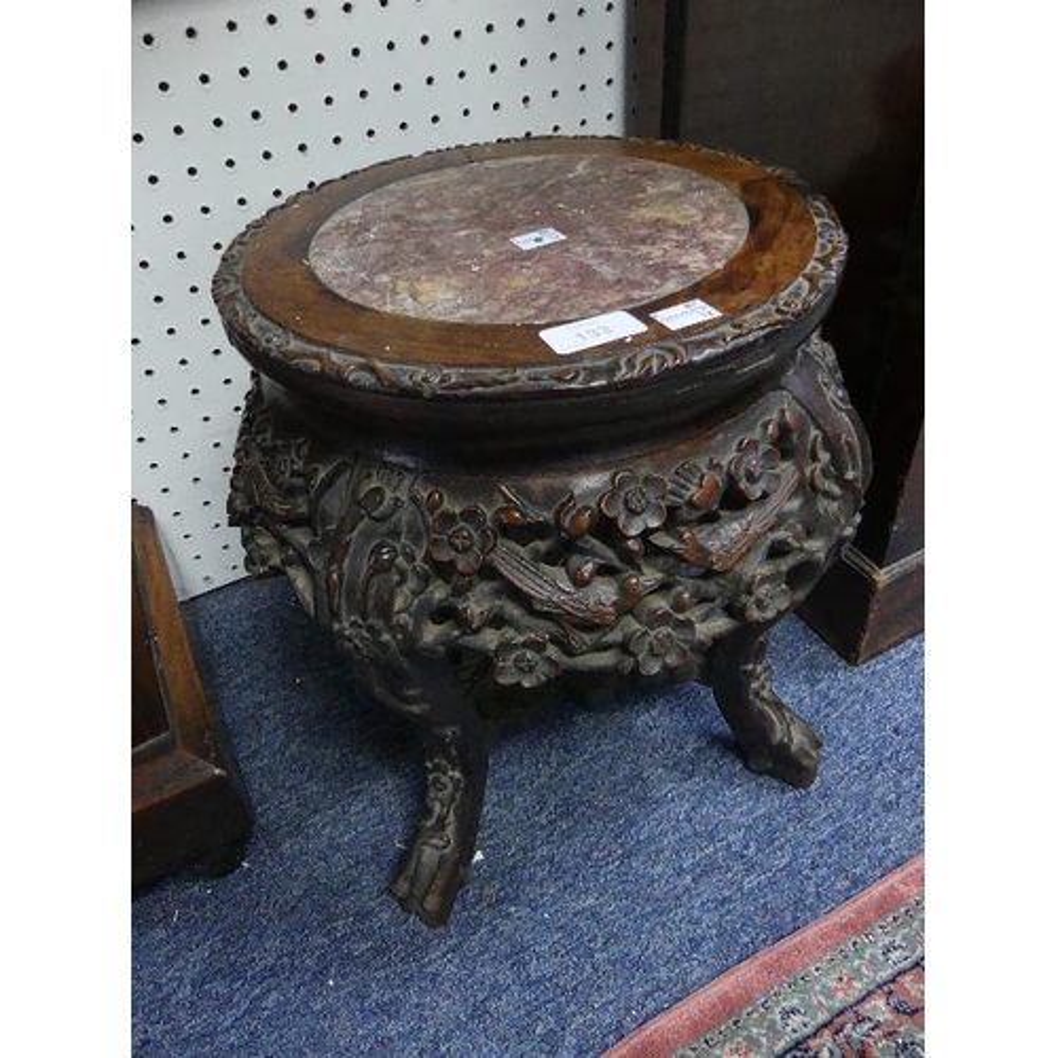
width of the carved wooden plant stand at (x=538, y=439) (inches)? Roughly 13 inches.
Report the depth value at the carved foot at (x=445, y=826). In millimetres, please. Maybe 1036 millimetres.
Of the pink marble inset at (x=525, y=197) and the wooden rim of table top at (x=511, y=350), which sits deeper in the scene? That would be the pink marble inset.
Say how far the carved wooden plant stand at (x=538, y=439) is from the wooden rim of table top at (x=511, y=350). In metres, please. Straight line: 0.05 metres.
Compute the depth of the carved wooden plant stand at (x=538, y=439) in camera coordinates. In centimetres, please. It's roughly 83 centimetres from the lens.
